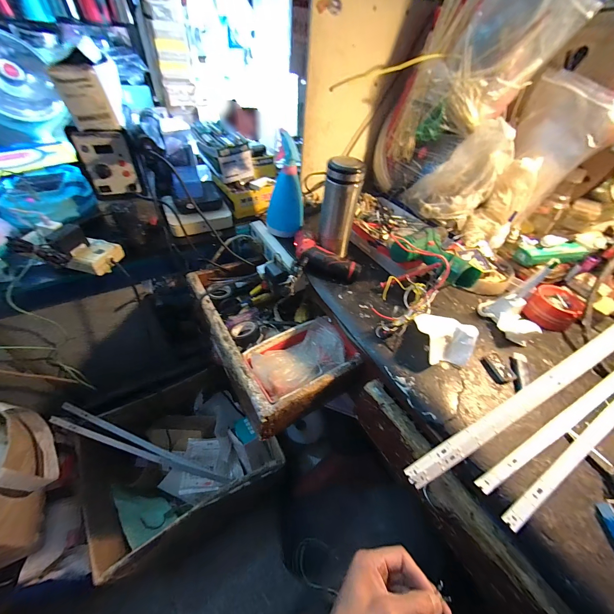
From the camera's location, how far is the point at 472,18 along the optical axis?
0.546m

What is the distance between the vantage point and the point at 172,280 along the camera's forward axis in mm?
771

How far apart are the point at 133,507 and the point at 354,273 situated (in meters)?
0.908

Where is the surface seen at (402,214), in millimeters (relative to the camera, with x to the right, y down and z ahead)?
(246, -238, 708)

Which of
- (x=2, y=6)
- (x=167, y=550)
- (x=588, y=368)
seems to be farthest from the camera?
(x=2, y=6)

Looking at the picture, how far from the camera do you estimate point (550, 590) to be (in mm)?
329

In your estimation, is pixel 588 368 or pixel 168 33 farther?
pixel 168 33

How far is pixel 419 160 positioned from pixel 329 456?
0.955m

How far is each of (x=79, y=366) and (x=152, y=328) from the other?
18.4 centimetres

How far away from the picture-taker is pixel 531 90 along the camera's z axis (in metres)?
0.603

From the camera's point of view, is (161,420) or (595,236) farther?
(161,420)

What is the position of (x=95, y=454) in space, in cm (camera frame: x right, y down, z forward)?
(-56.7, 39.4, 73.8)

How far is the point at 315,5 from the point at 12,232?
27.24 inches

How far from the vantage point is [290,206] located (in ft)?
2.006

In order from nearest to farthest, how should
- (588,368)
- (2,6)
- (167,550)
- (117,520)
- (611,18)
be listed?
1. (588,368)
2. (611,18)
3. (117,520)
4. (167,550)
5. (2,6)

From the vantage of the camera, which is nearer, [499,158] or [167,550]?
[499,158]

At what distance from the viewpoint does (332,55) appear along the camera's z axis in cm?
54.3

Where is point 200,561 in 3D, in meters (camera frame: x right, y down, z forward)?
(-0.332, 0.795, 0.861)

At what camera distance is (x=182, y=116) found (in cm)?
220.4

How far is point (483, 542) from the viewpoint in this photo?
1.218 ft

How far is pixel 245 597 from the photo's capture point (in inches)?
32.99

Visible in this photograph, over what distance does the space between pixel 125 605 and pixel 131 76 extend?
110.85 inches

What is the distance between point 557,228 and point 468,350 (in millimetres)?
458
